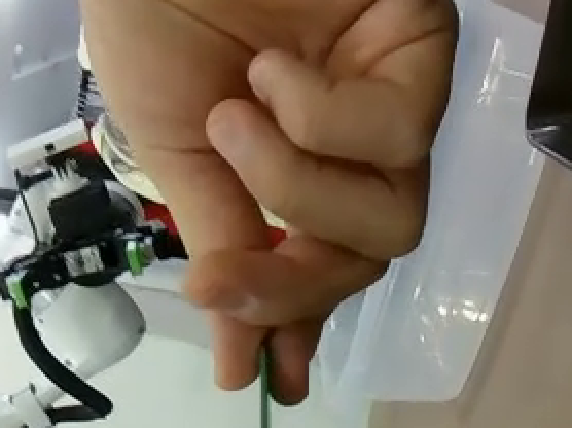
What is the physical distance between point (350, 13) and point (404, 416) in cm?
57.9

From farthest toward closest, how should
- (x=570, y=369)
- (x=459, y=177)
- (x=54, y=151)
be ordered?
(x=54, y=151) > (x=459, y=177) > (x=570, y=369)

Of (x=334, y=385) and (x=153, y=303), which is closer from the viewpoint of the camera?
(x=334, y=385)

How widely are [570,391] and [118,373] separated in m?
1.555

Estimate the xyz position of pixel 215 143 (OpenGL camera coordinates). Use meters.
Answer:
(-0.019, 0.019, -0.197)

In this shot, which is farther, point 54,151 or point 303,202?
point 54,151

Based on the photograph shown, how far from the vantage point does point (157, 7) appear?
19.1 cm

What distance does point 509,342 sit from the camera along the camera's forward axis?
19.64 inches

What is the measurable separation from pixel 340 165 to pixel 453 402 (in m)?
0.438

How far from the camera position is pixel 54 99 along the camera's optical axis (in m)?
5.411

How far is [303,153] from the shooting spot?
0.187 metres

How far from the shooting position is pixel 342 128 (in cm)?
17.9

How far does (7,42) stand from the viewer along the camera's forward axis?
4.248 meters

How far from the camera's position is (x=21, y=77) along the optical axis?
4.601m

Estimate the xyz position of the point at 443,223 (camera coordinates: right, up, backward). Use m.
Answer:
(0.105, -0.005, -0.487)

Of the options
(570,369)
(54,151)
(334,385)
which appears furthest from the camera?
(54,151)

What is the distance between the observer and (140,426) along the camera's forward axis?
72.82 inches

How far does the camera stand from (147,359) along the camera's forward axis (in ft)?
5.866

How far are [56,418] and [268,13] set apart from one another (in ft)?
2.328

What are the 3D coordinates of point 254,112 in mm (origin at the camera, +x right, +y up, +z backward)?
(-8, 27, -194)

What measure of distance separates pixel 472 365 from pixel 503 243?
0.331 feet

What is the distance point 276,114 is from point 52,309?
60.9cm
